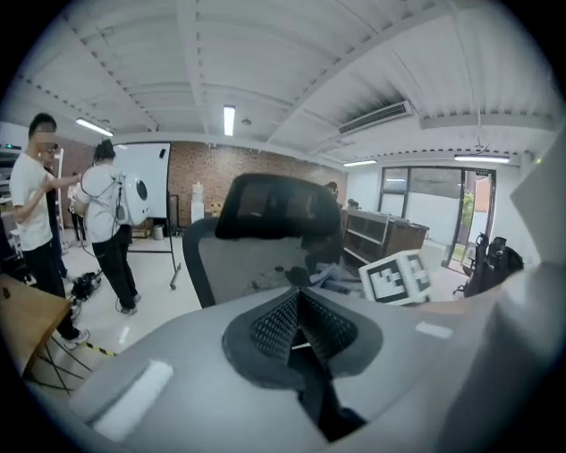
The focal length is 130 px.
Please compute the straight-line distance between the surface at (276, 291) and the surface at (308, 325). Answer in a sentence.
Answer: The segment joining the surface at (276, 291) and the surface at (308, 325) has a length of 3.9 cm.
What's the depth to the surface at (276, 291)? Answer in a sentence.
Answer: Looking through the camera, the surface at (276, 291) is about 9.8 cm away.
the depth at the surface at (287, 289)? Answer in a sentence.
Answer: From where the picture was taken, the surface at (287, 289) is about 10.0 cm away.
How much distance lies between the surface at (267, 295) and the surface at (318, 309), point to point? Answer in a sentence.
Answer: Measured in 3D, the distance from the surface at (267, 295) to the surface at (318, 309) is 3.7 cm.
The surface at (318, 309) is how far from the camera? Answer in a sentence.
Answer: From where the picture was taken, the surface at (318, 309) is about 8.3 cm away.
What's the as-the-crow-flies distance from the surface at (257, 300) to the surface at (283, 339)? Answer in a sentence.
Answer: As the crow flies, the surface at (257, 300) to the surface at (283, 339) is 3.6 cm.
